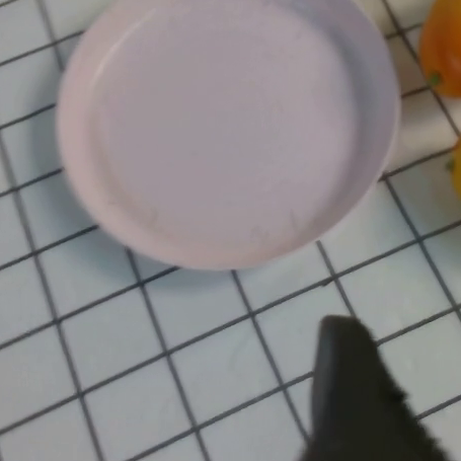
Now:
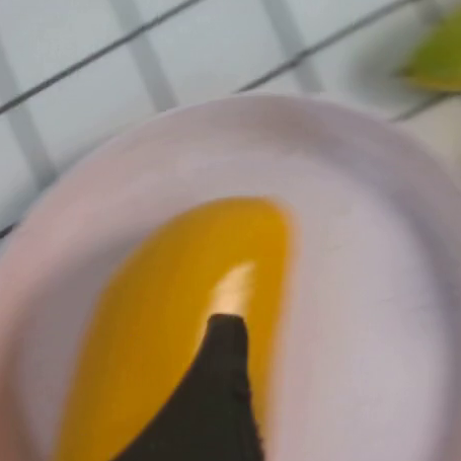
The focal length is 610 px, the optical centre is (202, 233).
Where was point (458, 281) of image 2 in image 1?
[360, 87]
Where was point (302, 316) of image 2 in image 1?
[259, 100]
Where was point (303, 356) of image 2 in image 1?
[256, 123]
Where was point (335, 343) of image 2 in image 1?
[277, 118]
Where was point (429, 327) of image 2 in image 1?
[338, 114]
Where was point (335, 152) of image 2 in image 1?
[293, 6]
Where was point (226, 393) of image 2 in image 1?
on the gripper
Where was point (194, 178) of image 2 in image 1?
[204, 15]
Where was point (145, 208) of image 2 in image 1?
[171, 28]
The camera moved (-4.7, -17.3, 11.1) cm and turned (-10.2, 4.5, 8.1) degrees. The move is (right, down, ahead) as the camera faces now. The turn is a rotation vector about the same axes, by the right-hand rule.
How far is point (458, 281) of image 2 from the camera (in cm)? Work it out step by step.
Same point in image 1: (360, 87)
Lens distortion: small
Without the rotation = (360, 87) rotated by (10.2, -4.5, -8.1) degrees = (287, -49)
Shift in y = -49 - 281 = -330 px
Pixels from centre = -49 - 233 = -282 px
Depth = (focal length * move down - pixels from centre * move ahead) / shift = (610 * (-17.3) - (-282) * 11.1) / (-330) = (-10553 - (-3130.2)) / (-330) = -7422.8 / (-330) = 22.5 cm
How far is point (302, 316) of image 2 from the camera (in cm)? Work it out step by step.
Same point in image 1: (259, 100)
Lens distortion: small
Without the rotation = (259, 100) rotated by (10.2, -4.5, -8.1) degrees = (185, -23)
Shift in y = -23 - 316 = -339 px
Pixels from centre = -23 - 233 = -256 px
Depth = (focal length * move down - pixels from centre * move ahead) / shift = (610 * (-17.3) - (-256) * 11.1) / (-339) = (-10553 - (-2841.6)) / (-339) = -7711.4 / (-339) = 22.7 cm
